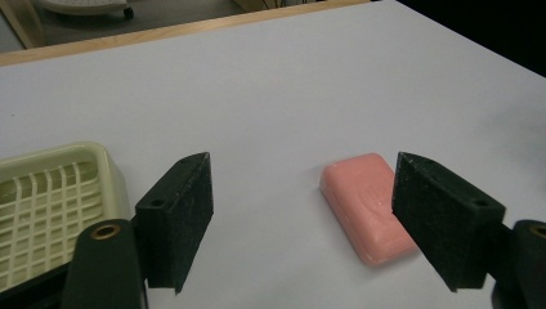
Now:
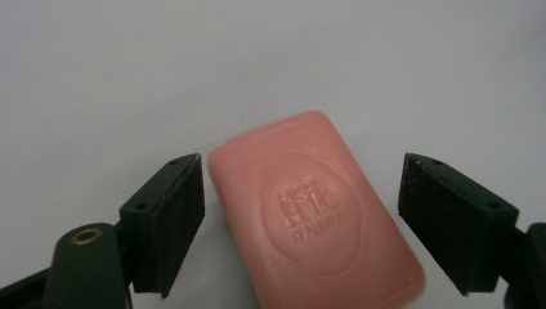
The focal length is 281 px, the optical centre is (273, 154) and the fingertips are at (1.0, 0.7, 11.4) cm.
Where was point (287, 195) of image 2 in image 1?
[368, 187]
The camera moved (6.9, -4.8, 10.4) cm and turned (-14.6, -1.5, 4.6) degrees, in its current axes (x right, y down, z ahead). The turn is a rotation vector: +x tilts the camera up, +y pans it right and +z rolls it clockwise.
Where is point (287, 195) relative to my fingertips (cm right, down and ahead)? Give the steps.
Match in image 1: (368, 187)
Lens distortion: small
Without the rotation = (368, 187) rotated by (14.6, 1.5, -4.6) degrees = (376, 107)
Disparity in x = 376 - 287 = 89 px
Pixels from centre = 376 - 273 = 103 px
Depth = (focal length · move right - pixels from centre · move ahead) / disparity = (281 · 6.9 - 103 · 10.4) / 89 = (1938.9 - 1071.2) / 89 = 867.7 / 89 = 9.7 cm
Right of the camera = (x - centre x) · depth / focal length = (287 - 273) · 9.7 / 281 = 0.5 cm
Down from the camera = (y - centre y) · depth / focal length = (195 - 154) · 9.7 / 281 = 1.4 cm
From the fingertips = (right, down, depth) - fingertips = (0.5, 1.4, 9.7) - (1.0, 0.7, 11.4) = (-0.5, 0.7, -1.7) cm
Is that point where the fingertips would close? yes
